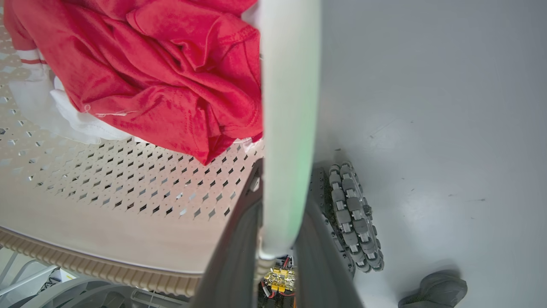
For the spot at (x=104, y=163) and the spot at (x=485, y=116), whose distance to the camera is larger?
the spot at (x=485, y=116)
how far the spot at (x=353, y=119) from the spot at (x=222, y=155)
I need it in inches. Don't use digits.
twelve inches
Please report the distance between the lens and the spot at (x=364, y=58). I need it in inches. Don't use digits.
fourteen inches
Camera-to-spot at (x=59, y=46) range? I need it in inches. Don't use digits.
six inches
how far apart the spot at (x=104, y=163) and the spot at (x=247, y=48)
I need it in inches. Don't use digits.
seven inches
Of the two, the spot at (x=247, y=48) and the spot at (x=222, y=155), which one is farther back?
the spot at (x=222, y=155)
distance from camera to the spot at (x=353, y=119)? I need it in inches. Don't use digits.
seventeen inches
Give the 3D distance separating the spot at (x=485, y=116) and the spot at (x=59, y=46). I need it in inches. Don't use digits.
twenty-two inches
